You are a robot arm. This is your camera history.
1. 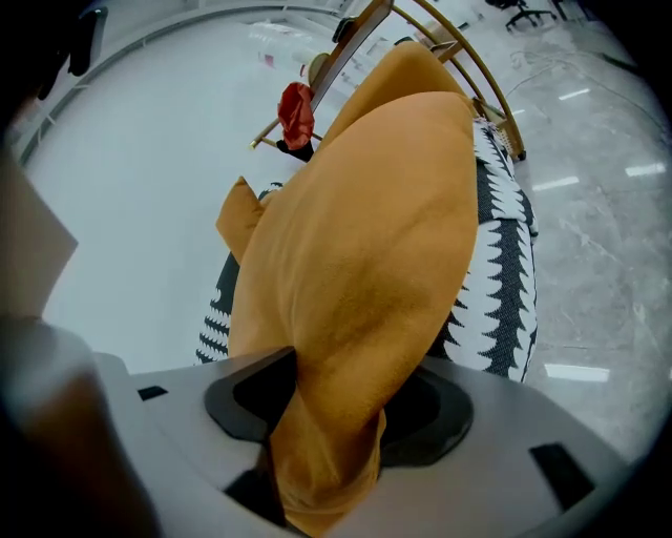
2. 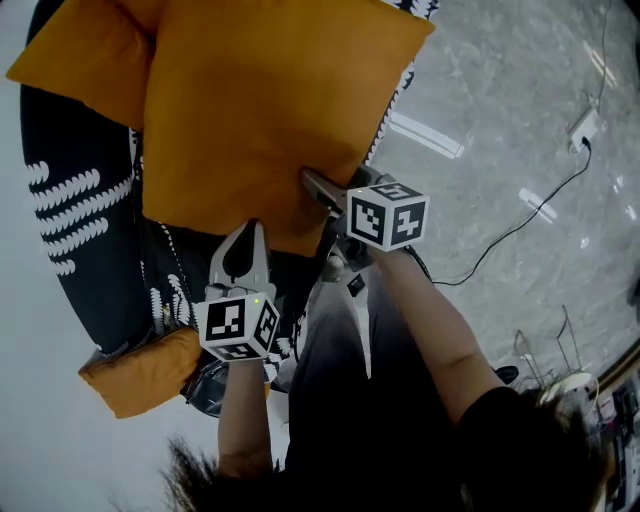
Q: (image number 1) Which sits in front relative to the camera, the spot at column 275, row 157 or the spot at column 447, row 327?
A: It's the spot at column 447, row 327.
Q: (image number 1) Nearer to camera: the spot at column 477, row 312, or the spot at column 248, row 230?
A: The spot at column 477, row 312 is nearer.
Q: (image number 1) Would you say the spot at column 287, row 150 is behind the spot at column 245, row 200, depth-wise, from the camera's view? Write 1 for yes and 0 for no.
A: 1
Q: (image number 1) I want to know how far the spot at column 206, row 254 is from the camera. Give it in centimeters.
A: Estimated at 48.0 cm.
